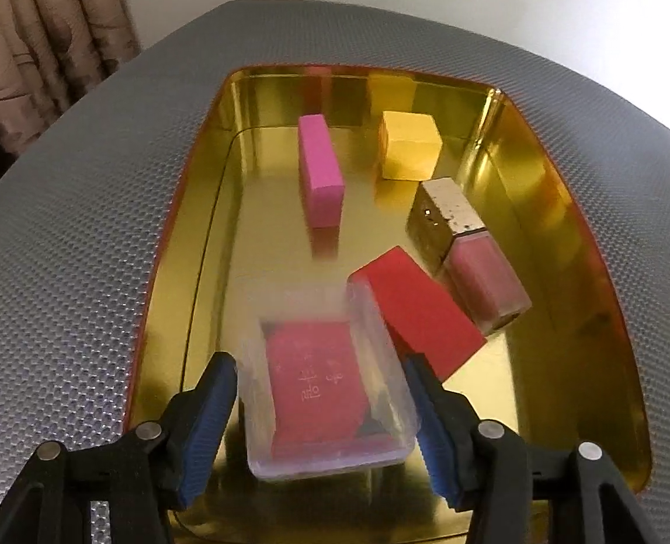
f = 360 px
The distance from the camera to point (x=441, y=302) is 5.6 in.
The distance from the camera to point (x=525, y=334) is 6.3 in.
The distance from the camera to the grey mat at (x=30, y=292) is 6.3 in.
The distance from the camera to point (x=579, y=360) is 5.2 in.
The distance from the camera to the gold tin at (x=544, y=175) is 6.3 in.
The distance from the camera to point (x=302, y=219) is 7.4 in.
